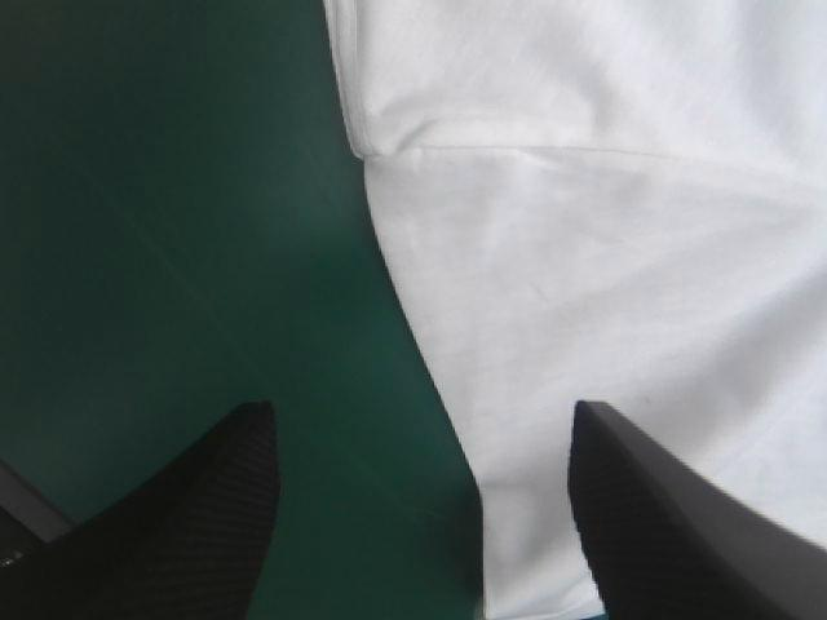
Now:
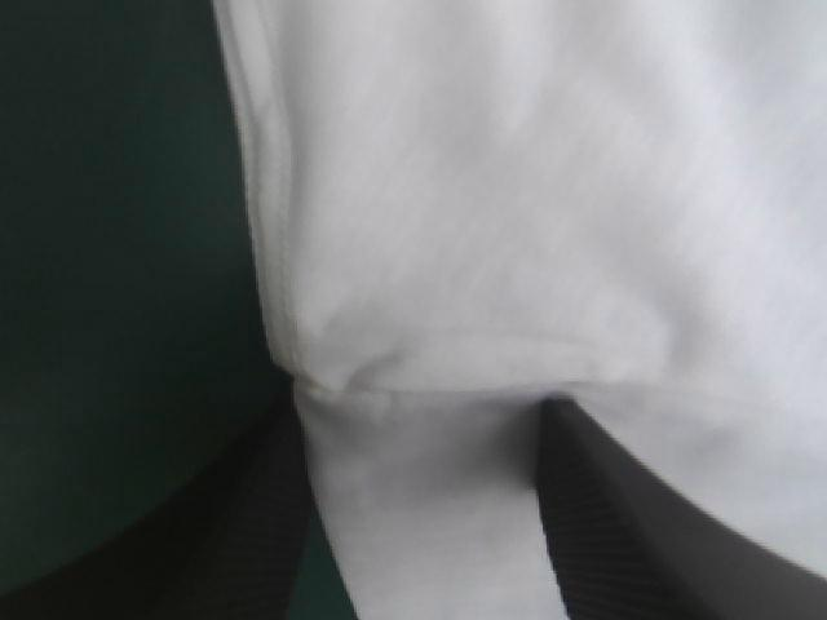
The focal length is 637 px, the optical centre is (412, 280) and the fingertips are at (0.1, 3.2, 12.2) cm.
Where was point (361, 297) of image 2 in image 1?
[401, 95]
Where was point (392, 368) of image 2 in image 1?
[422, 132]
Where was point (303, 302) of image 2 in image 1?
[368, 99]
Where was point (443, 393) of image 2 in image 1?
[454, 147]
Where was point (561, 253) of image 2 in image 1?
[519, 61]
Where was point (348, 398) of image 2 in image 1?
[396, 155]
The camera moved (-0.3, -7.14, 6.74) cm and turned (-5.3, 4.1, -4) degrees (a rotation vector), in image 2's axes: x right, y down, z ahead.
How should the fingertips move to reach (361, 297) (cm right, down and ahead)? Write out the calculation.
In image 1: (401, 95)
Lens distortion: small
Without the rotation = (401, 95) rotated by (5.3, -4.1, 4) degrees = (370, 27)
Shift in y = 27 - 297 = -270 px
Pixels from centre = 27 - 280 = -253 px
Depth = (focal length · move down - pixels from centre · move ahead) / shift = (637 · (-7.14) - (-253) · 6.74) / (-270) = (-4548.18 - (-1705.22)) / (-270) = -2842.96 / (-270) = 10.5 cm
Right of the camera = (x - centre x) · depth / focal length = (361 - 412) · 10.5 / 637 = -0.8 cm
Down from the camera = (y - centre y) · depth / focal length = (297 - 280) · 10.5 / 637 = 0.3 cm
Offset = (right, down, depth) - fingertips = (-0.8, 0.3, 10.5) - (0.1, 3.2, 12.2) = (-0.9, -2.9, -1.7) cm
Between the fingers? no
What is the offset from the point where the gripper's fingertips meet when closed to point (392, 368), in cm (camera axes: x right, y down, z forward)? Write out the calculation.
In image 1: (422, 132)
Lens distortion: small
Without the rotation = (422, 132) rotated by (5.3, -4.1, 4) degrees = (389, 68)
Shift in y = 68 - 368 = -300 px
Pixels from centre = 68 - 280 = -212 px
Depth = (focal length · move down - pixels from centre · move ahead) / shift = (637 · (-7.14) - (-212) · 6.74) / (-300) = (-4548.18 - (-1428.88)) / (-300) = -3119.3 / (-300) = 10.4 cm
Right of the camera = (x - centre x) · depth / focal length = (392 - 412) · 10.4 / 637 = -0.3 cm
Down from the camera = (y - centre y) · depth / focal length = (368 - 280) · 10.4 / 637 = 1.4 cm
Offset = (right, down, depth) - fingertips = (-0.3, 1.4, 10.4) - (0.1, 3.2, 12.2) = (-0.4, -1.8, -1.8) cm
Between the fingers? no
